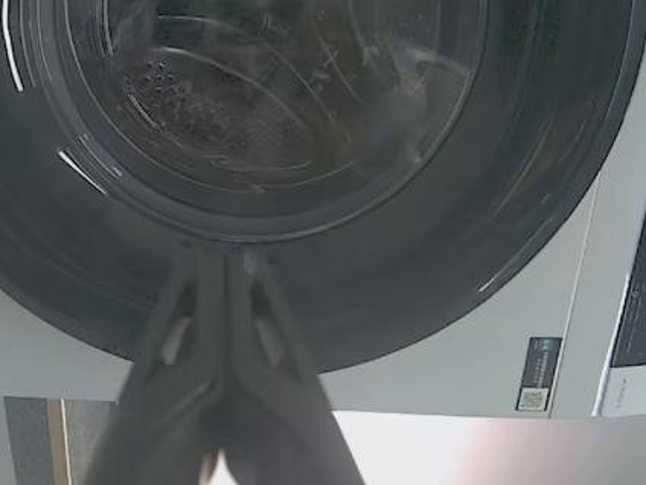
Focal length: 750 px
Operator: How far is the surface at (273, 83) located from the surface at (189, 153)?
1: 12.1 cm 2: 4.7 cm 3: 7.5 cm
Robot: 3
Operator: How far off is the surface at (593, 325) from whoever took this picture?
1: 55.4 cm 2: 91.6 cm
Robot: 1
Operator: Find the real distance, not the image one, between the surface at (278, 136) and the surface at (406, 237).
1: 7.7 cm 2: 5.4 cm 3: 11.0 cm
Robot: 3
